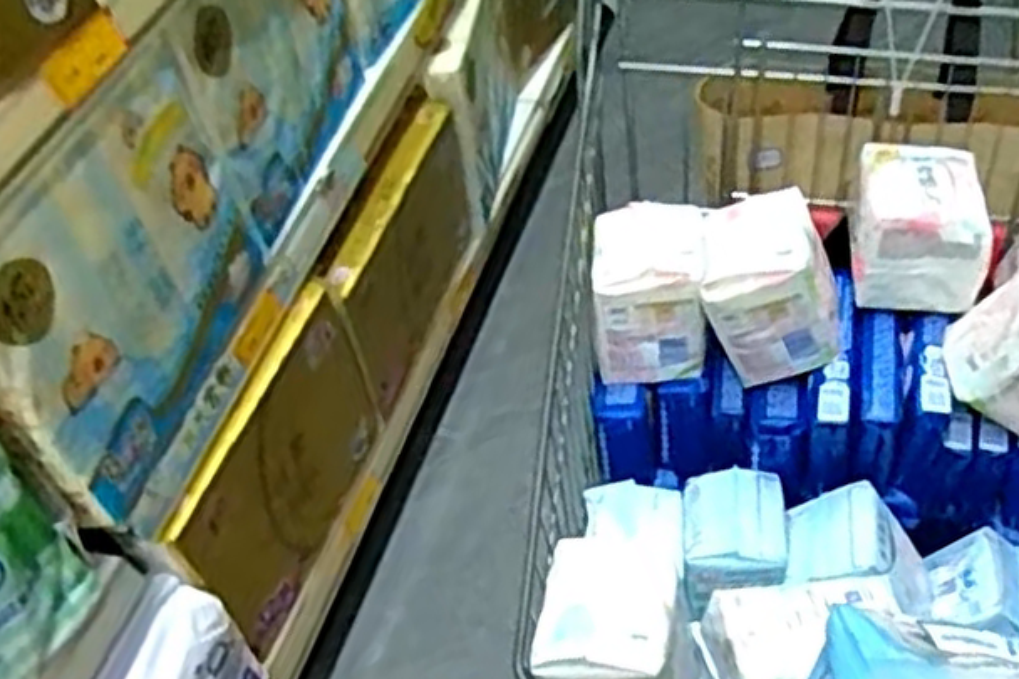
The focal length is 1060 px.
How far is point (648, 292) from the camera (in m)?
0.845
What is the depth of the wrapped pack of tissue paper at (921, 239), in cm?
87.3
